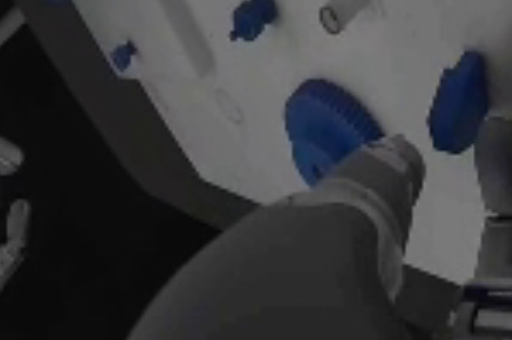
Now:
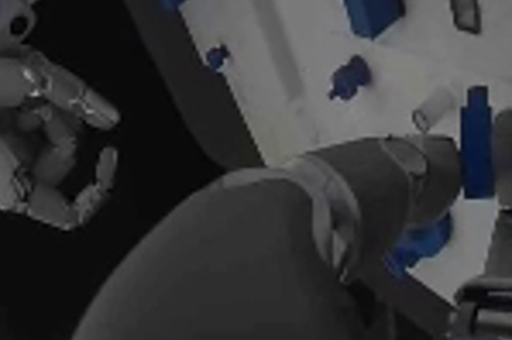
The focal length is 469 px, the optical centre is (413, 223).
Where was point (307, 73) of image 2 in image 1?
[214, 37]
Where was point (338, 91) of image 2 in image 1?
[240, 31]
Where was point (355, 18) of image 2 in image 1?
out of view
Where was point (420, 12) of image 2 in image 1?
out of view
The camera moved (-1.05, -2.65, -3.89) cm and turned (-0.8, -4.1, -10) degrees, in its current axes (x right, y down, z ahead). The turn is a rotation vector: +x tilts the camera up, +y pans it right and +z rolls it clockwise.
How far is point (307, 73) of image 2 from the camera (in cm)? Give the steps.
In image 1: (214, 37)
Lens distortion: too large to triangulate
Estimated depth ≈ 28.0 cm
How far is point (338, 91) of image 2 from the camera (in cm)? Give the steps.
In image 1: (240, 31)
Lens distortion: too large to triangulate
Estimated depth ≈ 22.7 cm
